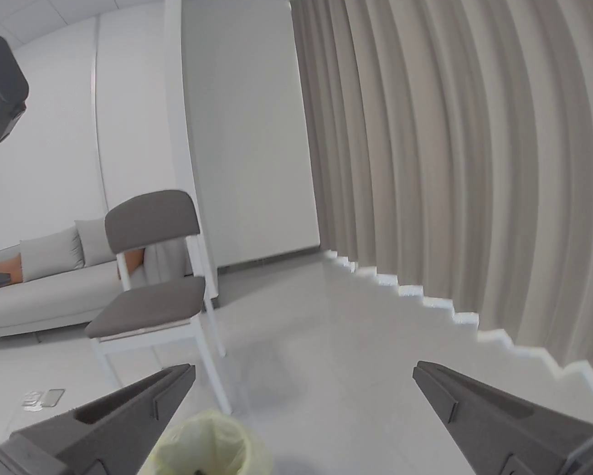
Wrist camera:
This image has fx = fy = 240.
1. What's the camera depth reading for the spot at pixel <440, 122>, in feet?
Around 3.3 feet
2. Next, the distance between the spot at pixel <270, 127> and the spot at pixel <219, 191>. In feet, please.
Around 2.7 feet
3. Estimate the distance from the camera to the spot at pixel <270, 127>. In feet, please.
Around 7.4 feet
